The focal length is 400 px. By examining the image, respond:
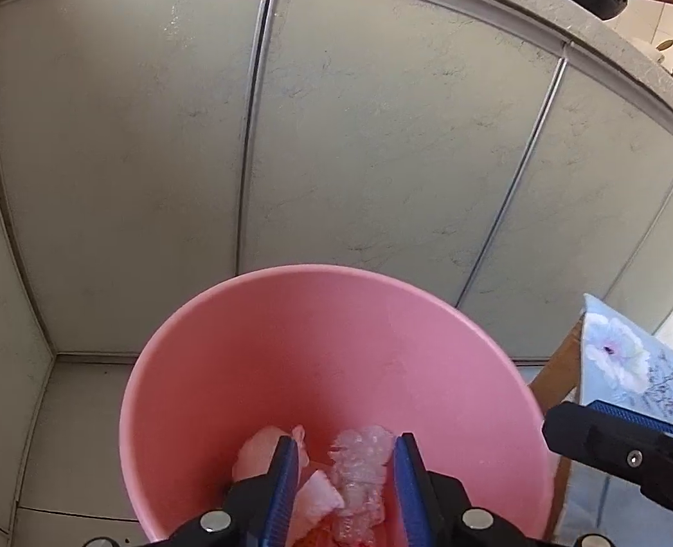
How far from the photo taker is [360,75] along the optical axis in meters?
0.447

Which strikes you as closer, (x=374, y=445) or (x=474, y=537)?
(x=474, y=537)

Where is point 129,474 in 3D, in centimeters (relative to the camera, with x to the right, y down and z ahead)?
(-8.5, 7.6, 12.8)

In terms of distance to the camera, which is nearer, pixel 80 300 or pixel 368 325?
pixel 368 325

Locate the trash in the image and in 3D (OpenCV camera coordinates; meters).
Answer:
(351, 477), at (0.011, 0.147, 0.261)

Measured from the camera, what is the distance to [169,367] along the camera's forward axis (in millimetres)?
192

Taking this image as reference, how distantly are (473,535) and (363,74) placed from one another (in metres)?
0.487

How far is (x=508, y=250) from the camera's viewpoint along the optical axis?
65.0cm

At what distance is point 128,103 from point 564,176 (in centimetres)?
64.3

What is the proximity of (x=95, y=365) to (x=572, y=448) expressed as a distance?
80.6 centimetres

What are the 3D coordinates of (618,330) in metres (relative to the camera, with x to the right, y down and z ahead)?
(0.255, 0.040, 0.291)

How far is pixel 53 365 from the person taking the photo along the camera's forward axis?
627 millimetres

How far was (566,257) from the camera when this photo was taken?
67.6cm

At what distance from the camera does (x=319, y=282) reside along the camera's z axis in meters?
0.264

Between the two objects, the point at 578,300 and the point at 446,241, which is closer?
the point at 446,241

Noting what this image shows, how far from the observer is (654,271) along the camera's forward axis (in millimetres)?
737

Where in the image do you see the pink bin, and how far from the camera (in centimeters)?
[248, 323], 25.1 centimeters

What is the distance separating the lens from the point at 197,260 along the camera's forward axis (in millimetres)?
576

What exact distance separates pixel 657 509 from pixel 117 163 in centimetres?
65.6
